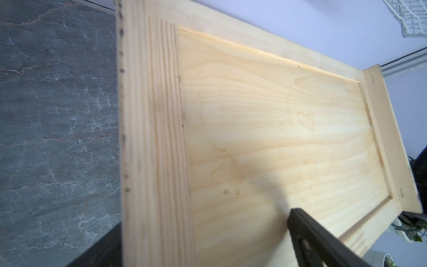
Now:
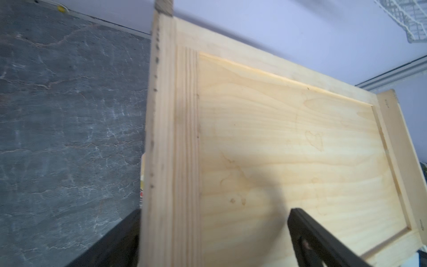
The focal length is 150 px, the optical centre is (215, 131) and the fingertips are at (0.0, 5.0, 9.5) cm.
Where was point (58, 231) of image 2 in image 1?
[38, 230]
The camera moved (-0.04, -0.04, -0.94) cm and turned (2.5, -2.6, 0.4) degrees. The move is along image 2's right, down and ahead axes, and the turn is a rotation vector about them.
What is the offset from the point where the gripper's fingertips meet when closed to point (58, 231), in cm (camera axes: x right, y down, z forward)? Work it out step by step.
Match in image 1: (38, 230)
Lens distortion: small
Without the rotation = (38, 230) rotated by (-2.5, 2.6, -0.4) degrees = (49, 235)
Disparity in x = 49 - 58 = -9 px, too small to triangulate
Estimated depth ~ 19.9 cm
Right of the camera ~ -20.8 cm
Down from the camera ~ 12.4 cm
Offset = (right, down, depth) - fingertips = (-20.8, 12.4, 19.9) - (0.0, 5.0, 9.5) = (-20.8, 7.4, 10.4) cm
If I closed now, would that point be between the fingertips? no
